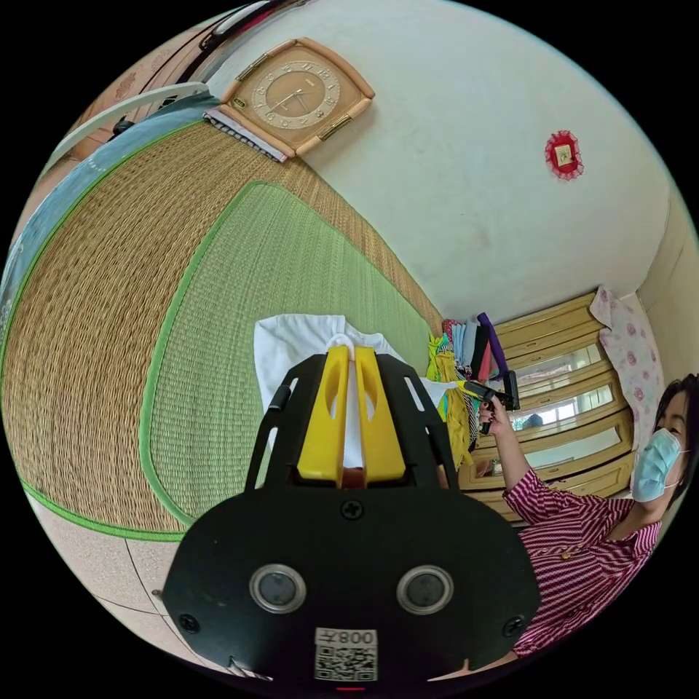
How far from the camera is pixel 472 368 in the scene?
4.606ft

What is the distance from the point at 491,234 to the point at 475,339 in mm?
806

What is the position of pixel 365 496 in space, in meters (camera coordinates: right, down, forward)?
(0.004, 0.040, 0.050)

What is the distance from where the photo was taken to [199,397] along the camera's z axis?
22.4cm

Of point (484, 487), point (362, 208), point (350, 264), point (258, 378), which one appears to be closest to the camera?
point (258, 378)

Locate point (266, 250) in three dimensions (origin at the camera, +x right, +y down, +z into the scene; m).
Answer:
(-0.181, -0.222, 0.375)

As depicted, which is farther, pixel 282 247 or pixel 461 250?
pixel 461 250

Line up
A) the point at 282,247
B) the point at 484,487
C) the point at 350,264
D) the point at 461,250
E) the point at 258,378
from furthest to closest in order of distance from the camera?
1. the point at 484,487
2. the point at 461,250
3. the point at 350,264
4. the point at 282,247
5. the point at 258,378

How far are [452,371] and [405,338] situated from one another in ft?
1.516

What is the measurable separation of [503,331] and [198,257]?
2282mm

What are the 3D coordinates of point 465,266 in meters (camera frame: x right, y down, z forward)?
(0.722, -0.575, 1.113)

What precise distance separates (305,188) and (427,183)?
0.519 metres

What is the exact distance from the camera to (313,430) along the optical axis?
74 mm

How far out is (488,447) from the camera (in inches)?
60.27

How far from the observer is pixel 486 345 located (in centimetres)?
141.4

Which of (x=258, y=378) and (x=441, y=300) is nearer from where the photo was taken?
(x=258, y=378)

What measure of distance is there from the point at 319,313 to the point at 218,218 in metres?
0.303

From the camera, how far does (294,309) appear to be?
0.406 metres

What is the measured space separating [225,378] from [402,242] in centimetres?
105.9

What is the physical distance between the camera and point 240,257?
1.056 ft

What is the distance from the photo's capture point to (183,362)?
0.709 ft

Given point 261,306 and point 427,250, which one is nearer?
point 261,306

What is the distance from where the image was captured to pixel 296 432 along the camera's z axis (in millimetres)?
72
